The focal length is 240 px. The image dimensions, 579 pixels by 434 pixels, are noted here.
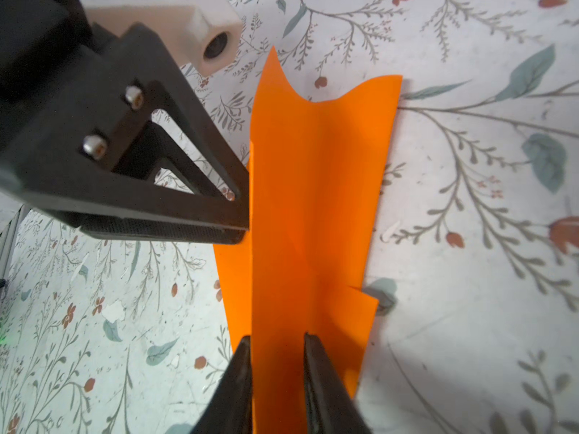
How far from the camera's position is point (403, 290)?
94mm

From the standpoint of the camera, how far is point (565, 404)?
0.067 metres

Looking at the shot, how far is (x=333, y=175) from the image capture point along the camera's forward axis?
0.395 ft

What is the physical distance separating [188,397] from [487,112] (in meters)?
0.184

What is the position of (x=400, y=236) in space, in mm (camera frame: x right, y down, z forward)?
(46, 8, 102)

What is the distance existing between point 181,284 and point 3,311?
324 mm

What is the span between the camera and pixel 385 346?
0.296ft

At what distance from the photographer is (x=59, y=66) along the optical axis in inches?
2.77

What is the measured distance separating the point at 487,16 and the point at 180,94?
0.507ft

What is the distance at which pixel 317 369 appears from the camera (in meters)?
0.075

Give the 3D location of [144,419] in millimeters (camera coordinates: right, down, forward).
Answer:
(-76, 100, 127)

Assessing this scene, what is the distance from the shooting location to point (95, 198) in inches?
2.78

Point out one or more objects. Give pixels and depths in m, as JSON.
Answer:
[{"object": "flowery table", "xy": [499, 338], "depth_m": 0.077}]

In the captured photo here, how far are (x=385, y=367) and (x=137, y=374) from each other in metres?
0.141

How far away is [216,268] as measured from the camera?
145mm

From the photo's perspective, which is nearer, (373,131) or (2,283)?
(373,131)

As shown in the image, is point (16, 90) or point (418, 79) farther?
point (418, 79)

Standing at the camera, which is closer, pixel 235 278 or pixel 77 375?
pixel 235 278
